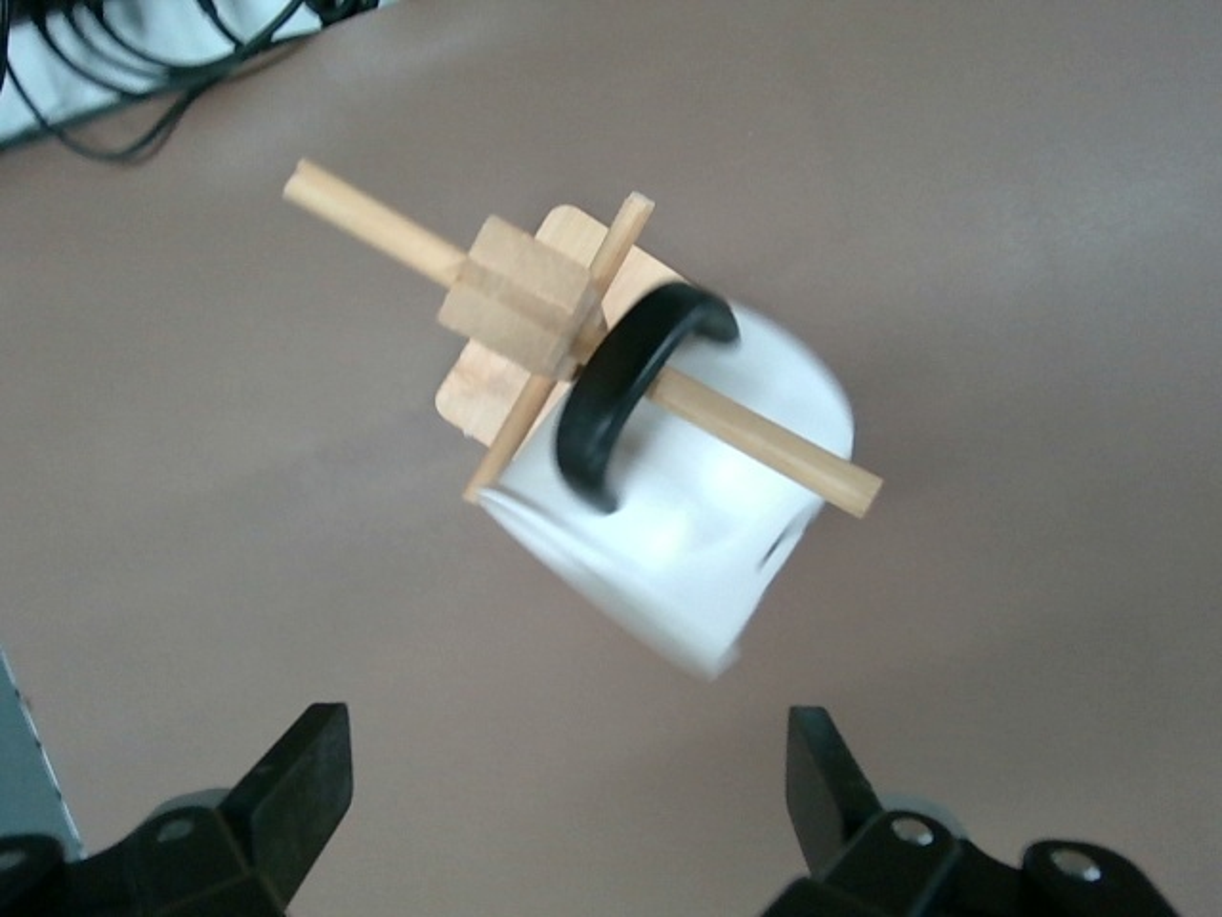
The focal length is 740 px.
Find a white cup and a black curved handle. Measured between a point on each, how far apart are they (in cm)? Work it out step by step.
White cup: pixel (680, 564), depth ~ 21.6 cm
Black curved handle: pixel (634, 352), depth ~ 17.4 cm
Difference in the image plane ~ 5.7 cm
Depth difference = 21.6 - 17.4 = 4.2 cm
Distance = sqrt(difference in the image plane**2 + depth difference**2) = sqrt(5.7**2 + 4.2**2) = 7.1 cm
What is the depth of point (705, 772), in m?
0.514
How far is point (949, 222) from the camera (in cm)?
48.3
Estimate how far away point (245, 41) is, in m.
0.488
